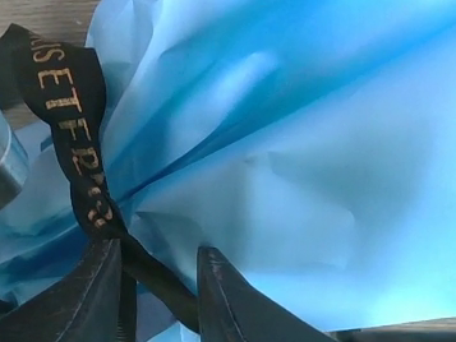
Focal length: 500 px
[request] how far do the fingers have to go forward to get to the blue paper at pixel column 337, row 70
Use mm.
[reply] 39mm
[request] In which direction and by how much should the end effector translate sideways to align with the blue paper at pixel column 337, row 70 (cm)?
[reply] right 5.2cm
